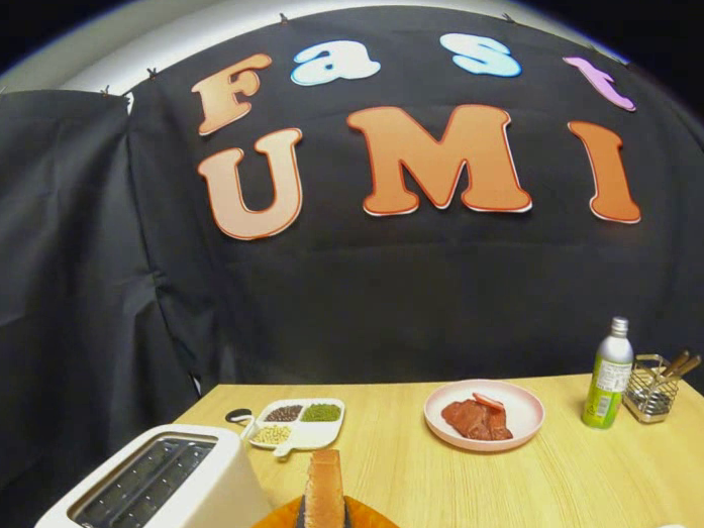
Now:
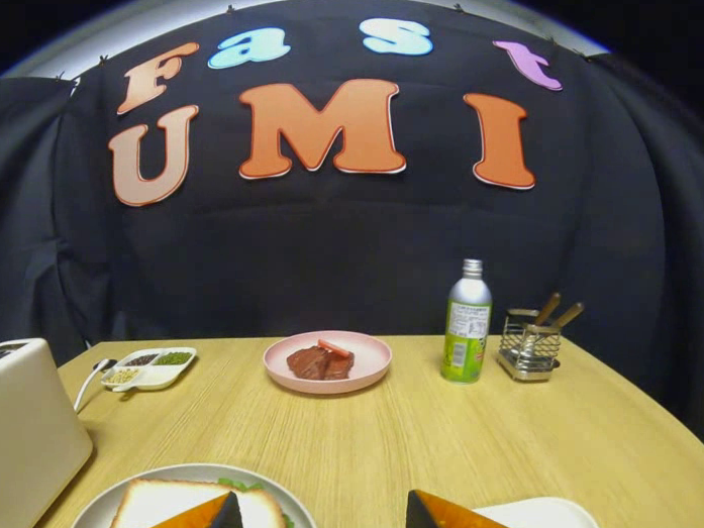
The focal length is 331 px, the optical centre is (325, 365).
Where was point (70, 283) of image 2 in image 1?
[173, 319]
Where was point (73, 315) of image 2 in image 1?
[179, 353]
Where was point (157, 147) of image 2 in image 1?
[260, 175]
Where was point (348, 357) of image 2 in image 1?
[502, 409]
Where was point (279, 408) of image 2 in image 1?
[453, 467]
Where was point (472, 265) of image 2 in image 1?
[618, 324]
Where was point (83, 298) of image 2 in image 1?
[188, 335]
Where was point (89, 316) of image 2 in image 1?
[197, 354]
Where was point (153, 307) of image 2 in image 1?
[271, 345]
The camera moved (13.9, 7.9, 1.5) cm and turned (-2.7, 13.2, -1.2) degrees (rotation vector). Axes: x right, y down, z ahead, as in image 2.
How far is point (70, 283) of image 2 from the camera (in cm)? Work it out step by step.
Same point in image 1: (173, 319)
Lens distortion: too large to triangulate
Depth by eye ~ 79.5 cm
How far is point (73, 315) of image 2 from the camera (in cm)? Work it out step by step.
Same point in image 1: (179, 353)
Lens distortion: too large to triangulate
Depth by eye ~ 85.0 cm
